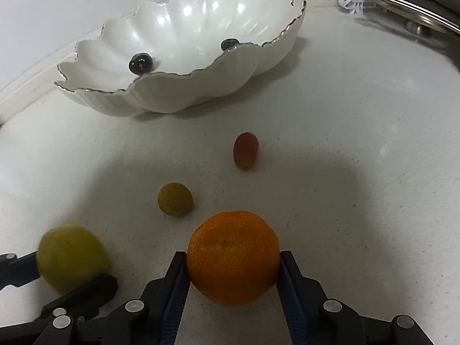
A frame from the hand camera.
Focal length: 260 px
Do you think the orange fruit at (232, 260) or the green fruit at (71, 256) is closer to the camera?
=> orange fruit
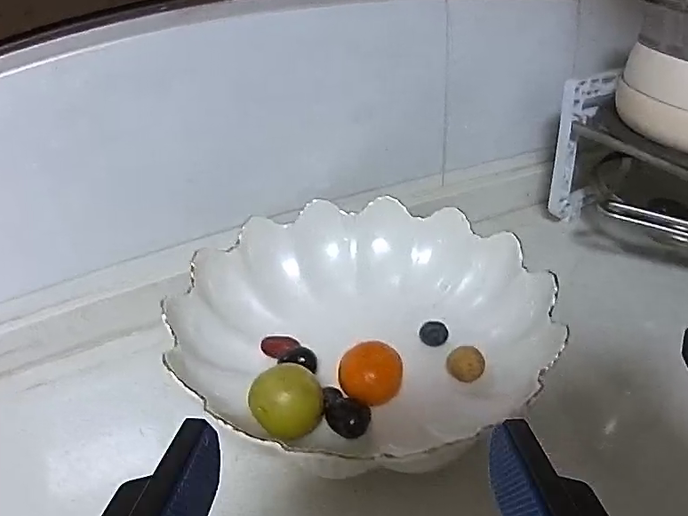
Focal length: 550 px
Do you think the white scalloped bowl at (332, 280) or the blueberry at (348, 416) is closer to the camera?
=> blueberry
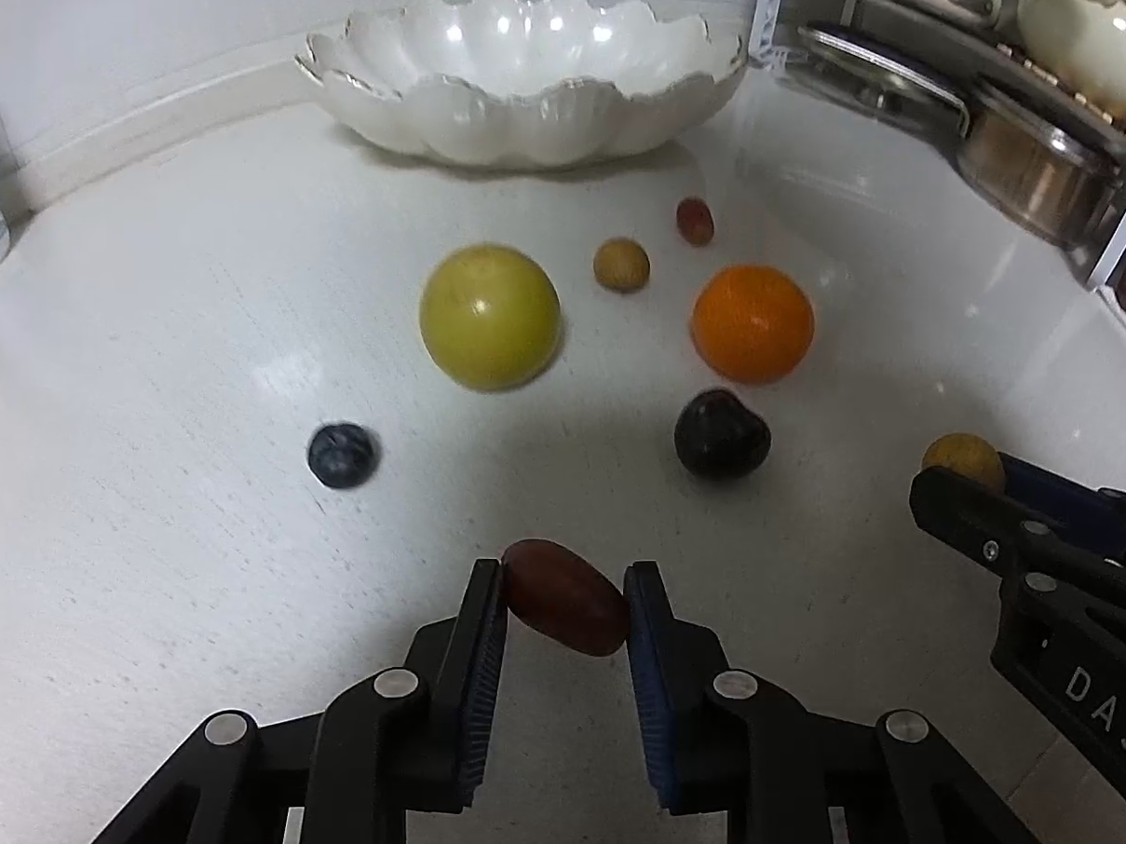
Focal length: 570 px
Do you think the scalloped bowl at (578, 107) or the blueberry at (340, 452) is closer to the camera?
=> blueberry
